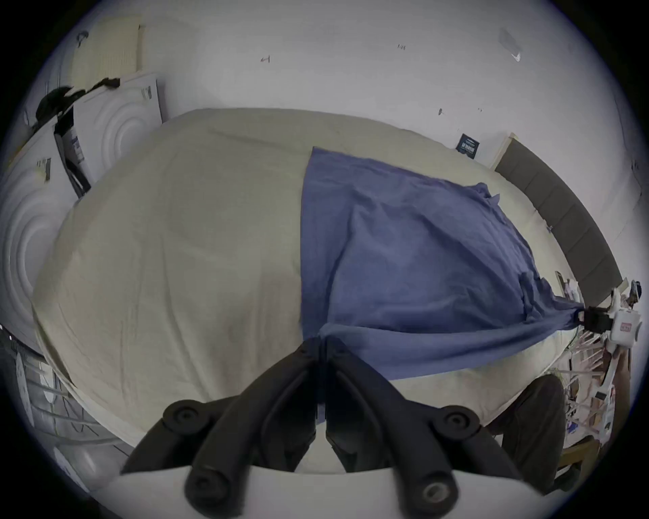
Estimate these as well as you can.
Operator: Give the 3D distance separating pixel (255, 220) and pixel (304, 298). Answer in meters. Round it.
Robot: Approximately 0.13 meters
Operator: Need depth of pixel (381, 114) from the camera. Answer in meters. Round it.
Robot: Approximately 0.80 meters
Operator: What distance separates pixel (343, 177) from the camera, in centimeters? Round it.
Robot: Approximately 34 centimeters
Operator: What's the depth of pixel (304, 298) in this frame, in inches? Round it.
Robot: Approximately 8 inches
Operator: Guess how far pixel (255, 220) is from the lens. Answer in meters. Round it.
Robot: Approximately 0.25 meters
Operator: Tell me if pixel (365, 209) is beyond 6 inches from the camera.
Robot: Yes
